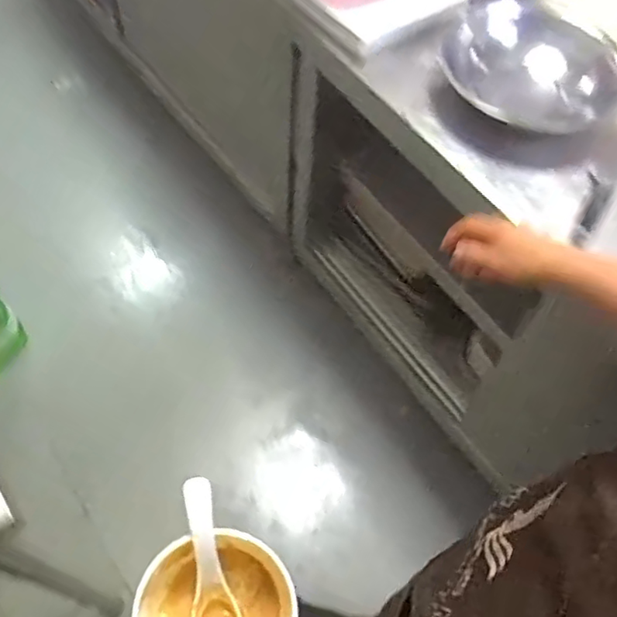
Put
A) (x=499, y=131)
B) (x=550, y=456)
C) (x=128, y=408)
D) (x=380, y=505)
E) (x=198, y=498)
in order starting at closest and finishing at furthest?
(x=198, y=498) < (x=499, y=131) < (x=550, y=456) < (x=380, y=505) < (x=128, y=408)

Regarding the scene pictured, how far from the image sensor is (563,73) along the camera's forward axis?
99.5cm

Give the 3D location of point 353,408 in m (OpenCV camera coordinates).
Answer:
(0.114, 0.253, 1.522)

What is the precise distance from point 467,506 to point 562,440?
1.070 ft

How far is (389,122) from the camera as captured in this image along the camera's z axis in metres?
0.986

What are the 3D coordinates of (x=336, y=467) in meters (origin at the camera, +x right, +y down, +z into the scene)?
(0.068, 0.391, 1.463)

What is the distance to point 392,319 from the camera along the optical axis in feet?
4.635

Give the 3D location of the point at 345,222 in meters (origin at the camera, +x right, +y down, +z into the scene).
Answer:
(0.089, -0.207, 1.467)

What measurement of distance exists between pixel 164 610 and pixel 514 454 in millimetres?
958

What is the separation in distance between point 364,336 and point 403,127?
642mm

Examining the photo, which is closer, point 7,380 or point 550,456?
point 550,456

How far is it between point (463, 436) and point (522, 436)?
16.9cm

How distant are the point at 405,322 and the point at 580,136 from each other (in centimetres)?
60.2

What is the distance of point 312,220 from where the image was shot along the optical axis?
5.041 feet

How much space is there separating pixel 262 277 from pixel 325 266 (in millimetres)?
191

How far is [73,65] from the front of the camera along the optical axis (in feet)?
8.619

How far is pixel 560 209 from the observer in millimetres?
888

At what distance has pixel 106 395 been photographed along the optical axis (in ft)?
5.267

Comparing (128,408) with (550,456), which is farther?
(128,408)

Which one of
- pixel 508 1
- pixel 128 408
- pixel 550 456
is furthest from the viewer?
pixel 128 408

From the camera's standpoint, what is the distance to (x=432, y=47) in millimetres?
971

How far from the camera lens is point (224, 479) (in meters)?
1.611

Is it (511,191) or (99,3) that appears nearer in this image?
(511,191)
